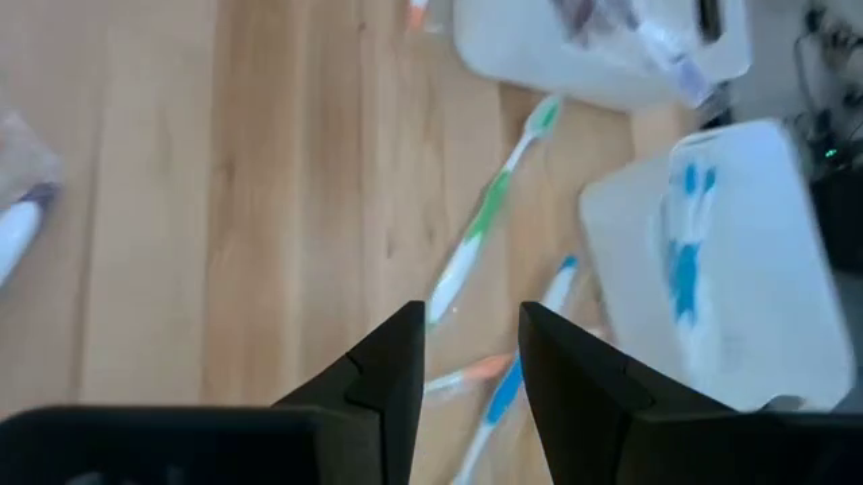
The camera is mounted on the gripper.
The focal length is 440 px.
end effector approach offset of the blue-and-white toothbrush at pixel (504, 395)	4.6 in
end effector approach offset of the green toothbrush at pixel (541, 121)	8.9 in
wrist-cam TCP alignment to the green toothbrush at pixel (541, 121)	right 2.7 in, up 1.1 in
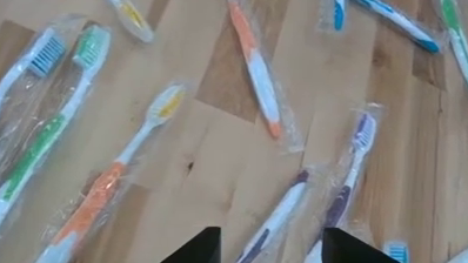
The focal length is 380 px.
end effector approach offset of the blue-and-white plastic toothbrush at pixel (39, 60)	5.8 in
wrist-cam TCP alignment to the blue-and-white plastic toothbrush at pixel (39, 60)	left 5.2 in, up 1.7 in
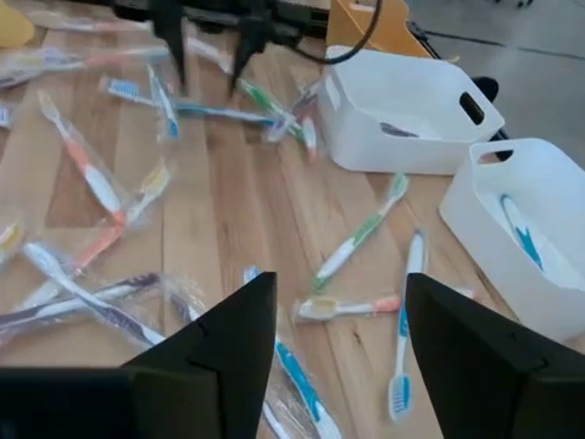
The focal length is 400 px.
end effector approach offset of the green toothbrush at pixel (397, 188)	12.7 in
